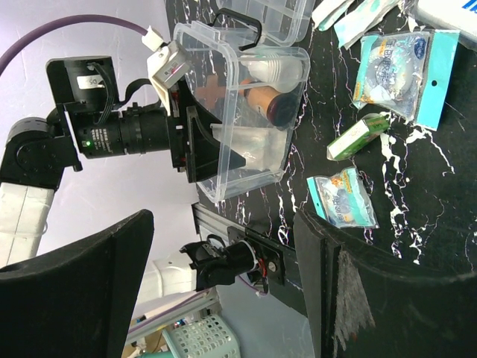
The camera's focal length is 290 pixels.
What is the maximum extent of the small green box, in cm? About 7.1 centimeters.
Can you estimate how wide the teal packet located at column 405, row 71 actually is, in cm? 8.3 centimeters wide.
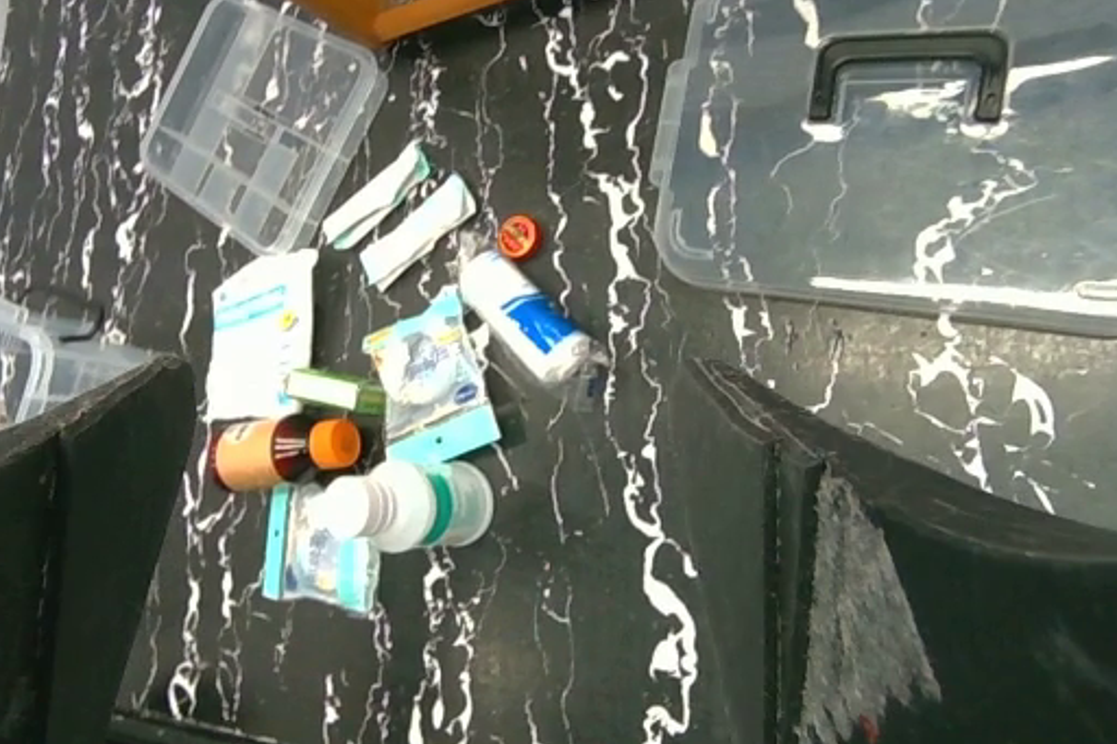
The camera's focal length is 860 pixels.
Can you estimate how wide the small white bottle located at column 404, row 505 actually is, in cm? 4.2 centimeters wide.
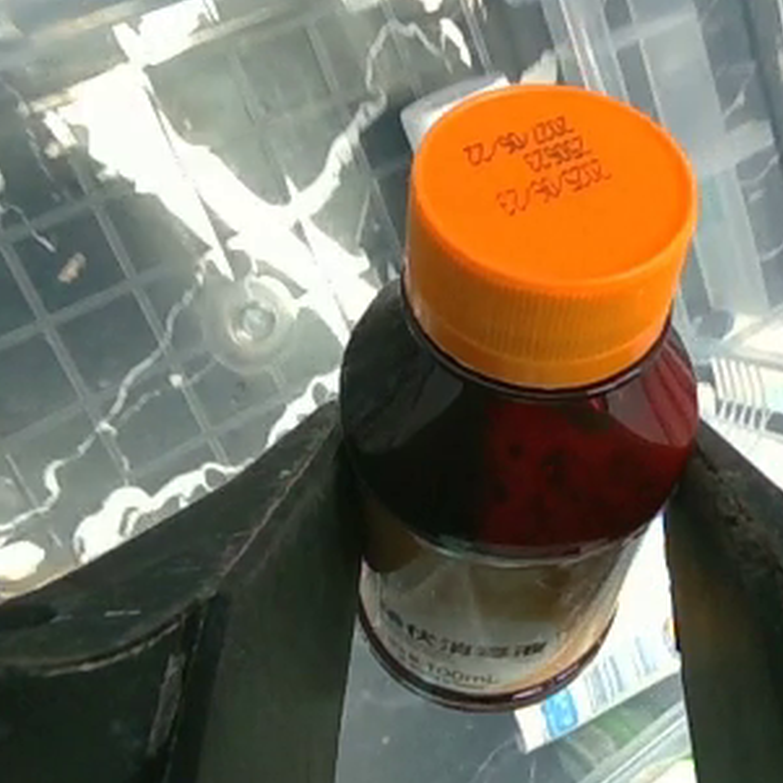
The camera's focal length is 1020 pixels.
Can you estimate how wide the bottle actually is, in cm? 4.2 centimeters wide.
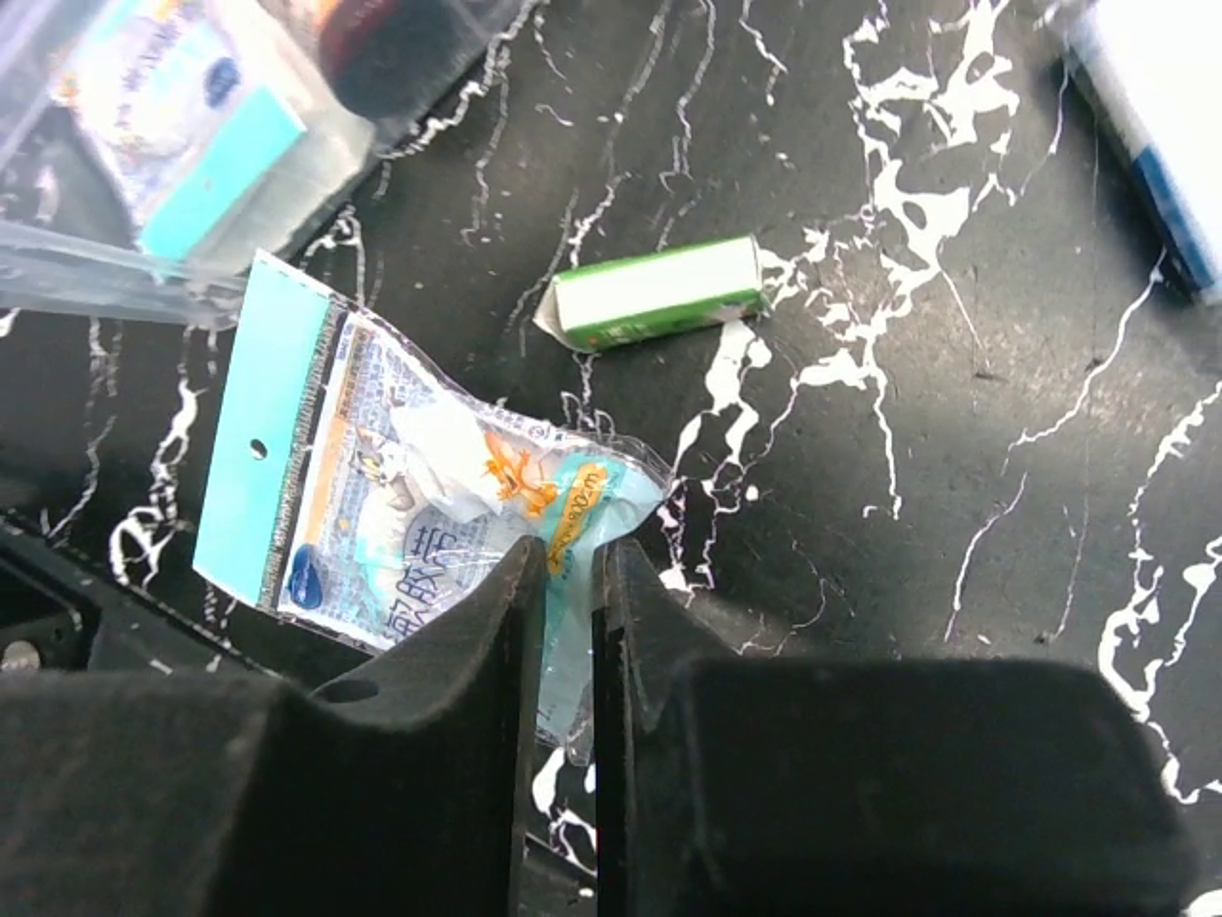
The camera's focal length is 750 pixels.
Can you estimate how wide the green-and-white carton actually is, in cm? 2.3 centimeters wide.
